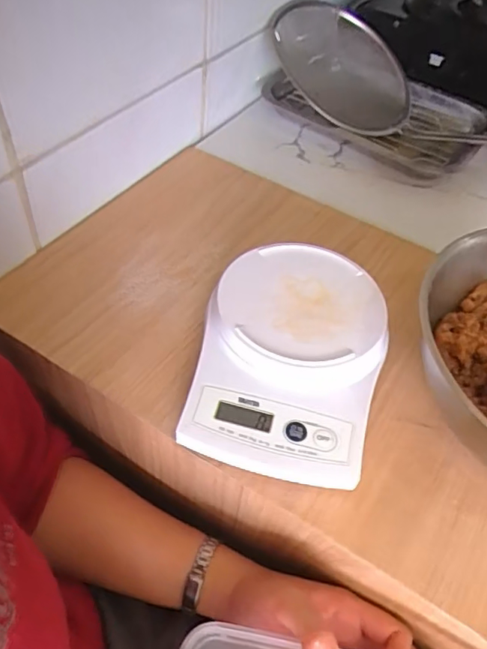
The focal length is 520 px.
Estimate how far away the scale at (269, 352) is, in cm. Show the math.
Edge pixels: (321, 247), (264, 476)
Real size ≈ 17.1 cm
Apparent size = √((321 - 264)² + (476 - 247)²) = 236 px
Depth = focal length × real size / apparent size = 520 × 17.1 / 236 = 37.7 cm
